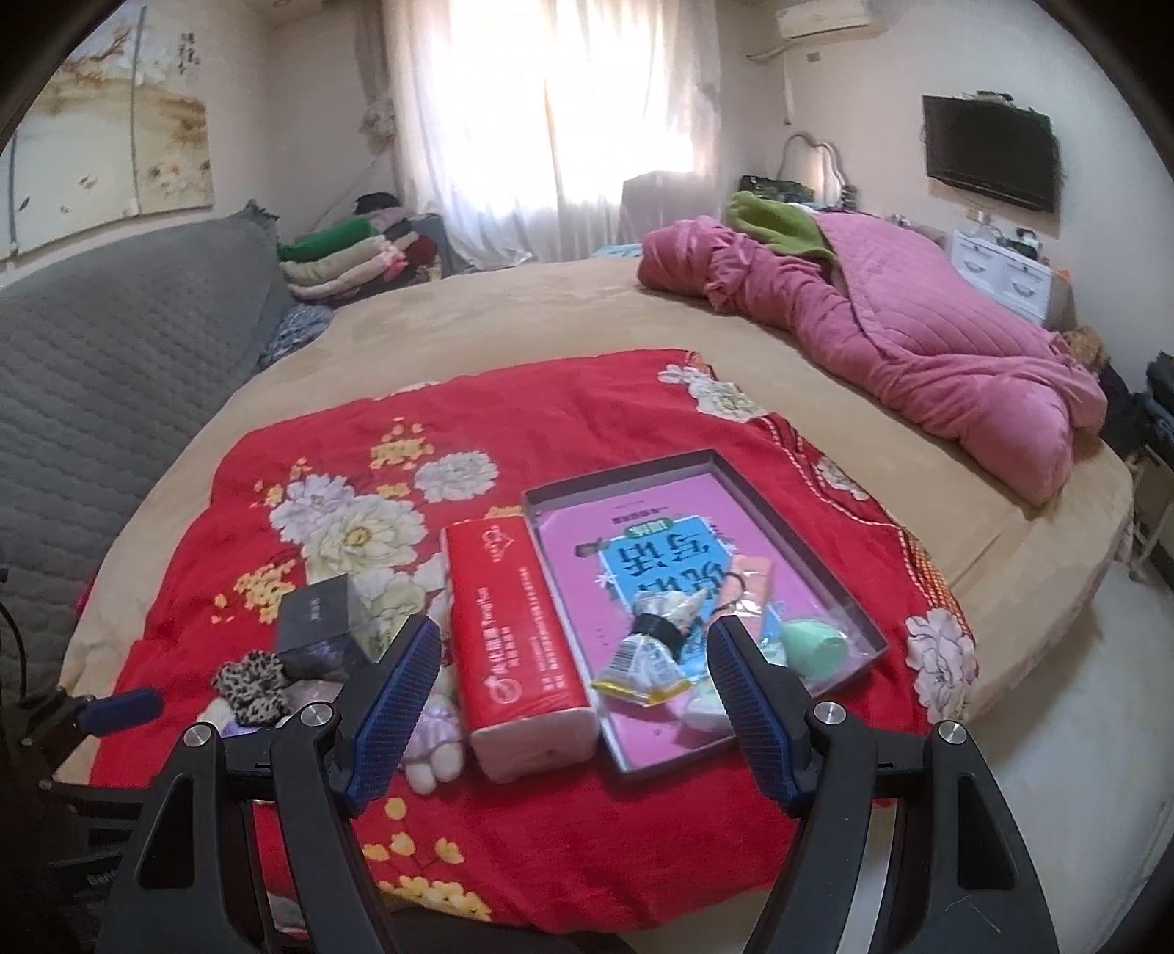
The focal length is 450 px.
(1) Which 3D move takes the green sponge at pixel <815, 639> to the peach packet at pixel <756, 580>, stated as camera left/right, up/down and forward/back distances? [millimeters] Use signs: + is right and down and forward. Answer in JSON.
Solution: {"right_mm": -17, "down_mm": -31, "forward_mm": 81}
(2) Moving the red tissue pack toward the peach packet: is that a move to the left or to the right in this view? Answer in JSON.
Solution: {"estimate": "right"}
(3) If the shallow grey box tray at pixel <756, 539> were picked up and set down at the red tissue pack, which way would it have moved across the image: left or right? Answer in JSON.
Solution: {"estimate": "left"}
(4) If the gripper picked up the red tissue pack, would it bring it closer to the camera or farther from the camera to place it at the shallow grey box tray at pixel <756, 539>? Answer in JSON.
Solution: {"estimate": "farther"}
(5) From this view, does the red tissue pack appear narrower than 110 mm? Answer in JSON.
Solution: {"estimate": true}
